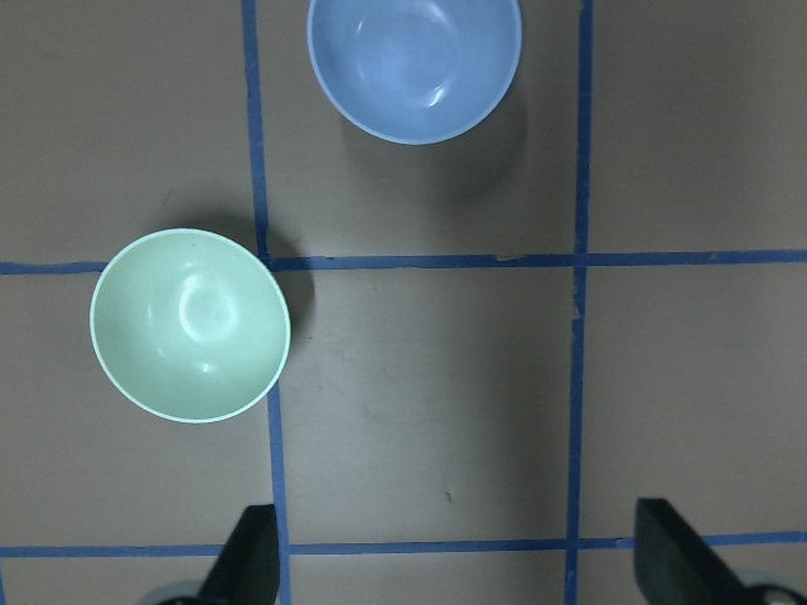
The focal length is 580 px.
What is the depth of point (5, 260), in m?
0.446
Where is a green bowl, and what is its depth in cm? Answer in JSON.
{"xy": [192, 330], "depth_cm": 44.7}
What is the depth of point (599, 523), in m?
0.487
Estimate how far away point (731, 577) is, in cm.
11.2
